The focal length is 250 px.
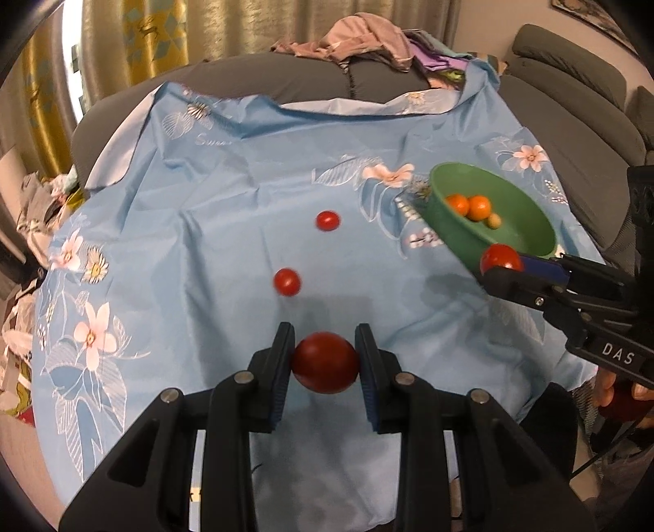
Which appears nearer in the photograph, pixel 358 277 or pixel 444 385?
pixel 444 385

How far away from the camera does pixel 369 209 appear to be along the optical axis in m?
0.344

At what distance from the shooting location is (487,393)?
0.062 m

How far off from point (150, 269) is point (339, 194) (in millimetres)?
280

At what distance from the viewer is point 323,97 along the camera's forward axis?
532mm

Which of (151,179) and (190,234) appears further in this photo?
(151,179)

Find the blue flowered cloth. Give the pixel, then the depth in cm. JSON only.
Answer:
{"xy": [212, 229], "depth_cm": 30.9}

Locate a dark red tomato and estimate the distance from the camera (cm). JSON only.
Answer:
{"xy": [325, 362], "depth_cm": 9.5}

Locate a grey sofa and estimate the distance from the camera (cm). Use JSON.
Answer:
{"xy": [285, 82], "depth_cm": 48.1}

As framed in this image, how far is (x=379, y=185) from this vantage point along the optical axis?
0.335 m

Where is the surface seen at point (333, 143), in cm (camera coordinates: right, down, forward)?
(1.2, -25.9, 47.9)

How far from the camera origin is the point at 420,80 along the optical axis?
22.74 inches

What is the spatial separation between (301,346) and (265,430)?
4.3 centimetres

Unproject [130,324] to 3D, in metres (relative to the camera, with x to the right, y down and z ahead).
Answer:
(-0.222, 0.064, 0.211)

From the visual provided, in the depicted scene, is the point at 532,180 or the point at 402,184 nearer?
the point at 402,184

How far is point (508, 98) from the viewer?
0.545 m

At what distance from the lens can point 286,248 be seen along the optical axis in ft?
0.975

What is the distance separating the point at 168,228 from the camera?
10.62 inches

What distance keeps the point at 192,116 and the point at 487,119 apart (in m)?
0.839

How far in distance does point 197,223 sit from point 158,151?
26.9cm
